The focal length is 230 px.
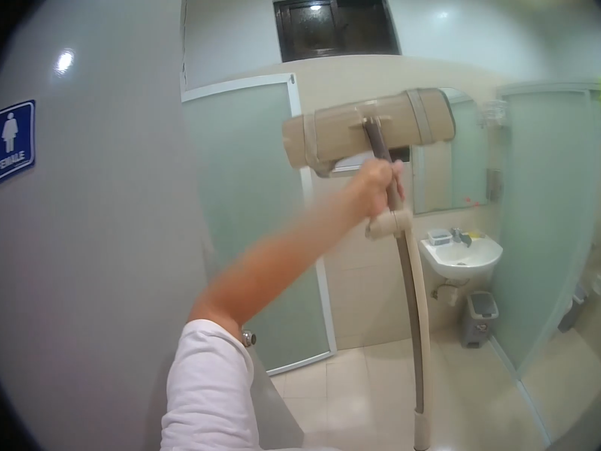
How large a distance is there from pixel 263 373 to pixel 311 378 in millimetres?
958

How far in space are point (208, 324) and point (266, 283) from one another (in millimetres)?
83

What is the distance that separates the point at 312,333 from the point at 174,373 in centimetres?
139.4

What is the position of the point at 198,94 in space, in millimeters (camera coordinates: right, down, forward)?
(-439, -545, 788)

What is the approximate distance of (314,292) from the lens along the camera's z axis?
132.1 centimetres

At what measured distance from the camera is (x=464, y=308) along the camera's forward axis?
1339 millimetres

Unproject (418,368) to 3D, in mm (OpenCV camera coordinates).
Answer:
(184, 232, 283)

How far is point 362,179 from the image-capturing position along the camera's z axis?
28.1 centimetres

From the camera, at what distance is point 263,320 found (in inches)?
49.04

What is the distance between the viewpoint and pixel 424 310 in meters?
0.287

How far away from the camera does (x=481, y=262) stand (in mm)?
1056

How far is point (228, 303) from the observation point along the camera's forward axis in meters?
0.248

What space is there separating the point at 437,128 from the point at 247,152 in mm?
814

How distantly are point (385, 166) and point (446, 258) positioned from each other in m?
1.139

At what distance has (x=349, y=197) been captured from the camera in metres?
0.277

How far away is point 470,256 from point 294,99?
4.330 ft

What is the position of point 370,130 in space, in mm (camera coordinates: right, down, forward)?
(114, -159, 349)

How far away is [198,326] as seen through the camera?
0.221m
